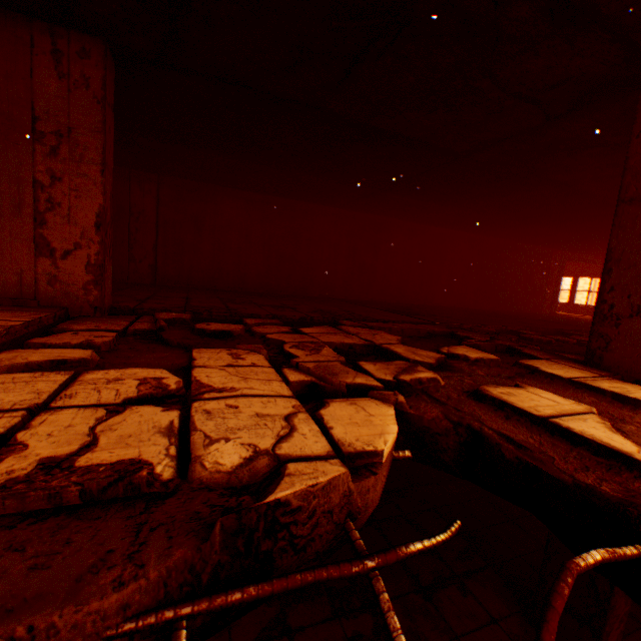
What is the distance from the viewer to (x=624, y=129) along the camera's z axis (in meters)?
3.82

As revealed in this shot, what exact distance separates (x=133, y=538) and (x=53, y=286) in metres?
3.48

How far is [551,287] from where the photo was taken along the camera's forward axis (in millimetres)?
13461

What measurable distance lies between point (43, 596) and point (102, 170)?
3.77 m

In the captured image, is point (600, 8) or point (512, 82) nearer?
point (600, 8)

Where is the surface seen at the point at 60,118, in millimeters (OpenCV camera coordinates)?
(-2529, -1964, 3119)

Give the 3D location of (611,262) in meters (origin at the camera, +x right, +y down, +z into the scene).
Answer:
(2.72, -0.54, 3.00)

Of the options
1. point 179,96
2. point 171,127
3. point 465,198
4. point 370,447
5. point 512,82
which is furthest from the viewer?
point 465,198

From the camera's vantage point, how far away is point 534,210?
25.2 ft

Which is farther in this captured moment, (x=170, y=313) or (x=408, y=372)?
(x=170, y=313)

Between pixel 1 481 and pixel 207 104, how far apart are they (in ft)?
15.3

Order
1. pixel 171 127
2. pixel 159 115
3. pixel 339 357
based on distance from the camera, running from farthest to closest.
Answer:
pixel 171 127
pixel 159 115
pixel 339 357

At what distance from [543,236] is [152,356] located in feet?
40.8

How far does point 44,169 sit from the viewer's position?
3135 mm

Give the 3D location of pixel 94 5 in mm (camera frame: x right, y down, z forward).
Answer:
(-1937, -2701, 2748)

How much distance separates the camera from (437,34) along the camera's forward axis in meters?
2.74

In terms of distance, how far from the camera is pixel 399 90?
11.5ft

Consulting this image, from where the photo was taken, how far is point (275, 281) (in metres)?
9.19

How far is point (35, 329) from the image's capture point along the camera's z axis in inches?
104

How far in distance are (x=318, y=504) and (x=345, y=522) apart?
0.50 feet

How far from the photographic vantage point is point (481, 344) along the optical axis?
12.3 ft

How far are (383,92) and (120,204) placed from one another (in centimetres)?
673

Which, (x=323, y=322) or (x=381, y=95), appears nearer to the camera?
(x=381, y=95)
